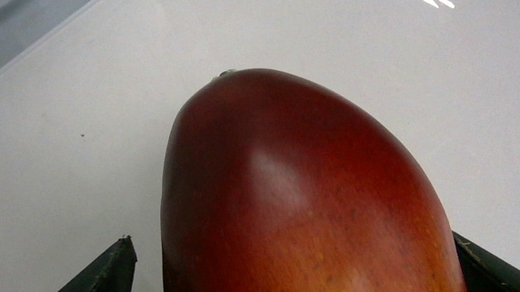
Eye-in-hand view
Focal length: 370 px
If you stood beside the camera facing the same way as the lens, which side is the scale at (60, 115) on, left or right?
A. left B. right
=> A. left
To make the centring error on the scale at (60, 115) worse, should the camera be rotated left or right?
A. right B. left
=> A. right
